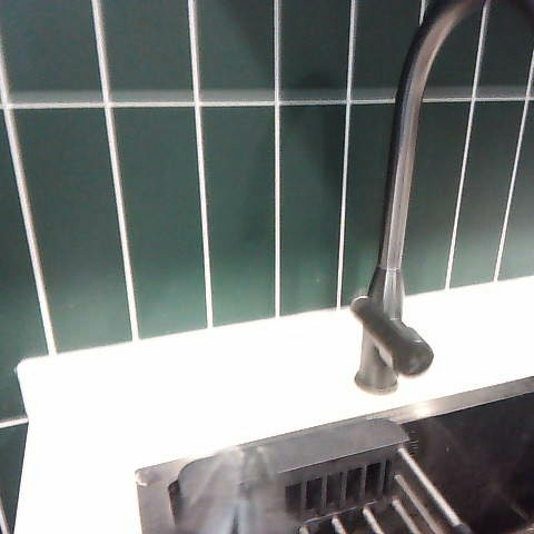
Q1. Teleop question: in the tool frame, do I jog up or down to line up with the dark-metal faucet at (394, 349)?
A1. down

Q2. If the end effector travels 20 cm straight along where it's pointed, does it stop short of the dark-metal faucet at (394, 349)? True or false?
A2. true

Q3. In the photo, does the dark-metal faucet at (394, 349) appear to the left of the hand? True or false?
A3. false

